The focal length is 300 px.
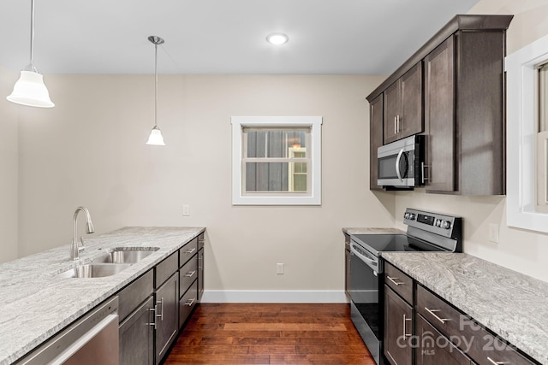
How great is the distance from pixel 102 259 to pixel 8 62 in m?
2.62

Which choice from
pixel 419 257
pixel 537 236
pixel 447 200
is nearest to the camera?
pixel 537 236

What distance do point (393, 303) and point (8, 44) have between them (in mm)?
3977

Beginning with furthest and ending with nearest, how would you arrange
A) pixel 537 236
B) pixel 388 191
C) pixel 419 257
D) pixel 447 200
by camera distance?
1. pixel 388 191
2. pixel 447 200
3. pixel 419 257
4. pixel 537 236

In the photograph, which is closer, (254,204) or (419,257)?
(419,257)

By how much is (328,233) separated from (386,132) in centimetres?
132

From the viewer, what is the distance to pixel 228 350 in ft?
8.33

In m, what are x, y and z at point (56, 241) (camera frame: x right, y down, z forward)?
(-2.53, 0.69, 3.55)

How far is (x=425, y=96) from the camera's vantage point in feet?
7.32

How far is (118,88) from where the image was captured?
355 centimetres

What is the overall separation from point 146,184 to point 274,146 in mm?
1570

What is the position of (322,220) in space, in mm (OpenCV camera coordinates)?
(563, 439, 3549)

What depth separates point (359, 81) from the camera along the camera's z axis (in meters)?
3.55

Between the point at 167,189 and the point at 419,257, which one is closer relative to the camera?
the point at 419,257

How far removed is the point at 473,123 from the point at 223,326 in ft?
8.79

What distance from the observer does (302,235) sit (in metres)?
3.56

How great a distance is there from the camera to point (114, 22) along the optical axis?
7.95 feet

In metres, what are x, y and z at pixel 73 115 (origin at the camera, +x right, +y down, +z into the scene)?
(-2.34, -0.78, 3.54)

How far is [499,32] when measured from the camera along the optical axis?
73.4 inches

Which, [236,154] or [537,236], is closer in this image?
[537,236]

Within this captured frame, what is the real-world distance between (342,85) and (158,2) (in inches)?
84.0

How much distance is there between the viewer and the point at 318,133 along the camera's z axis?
3.54m

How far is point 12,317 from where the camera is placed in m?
1.16
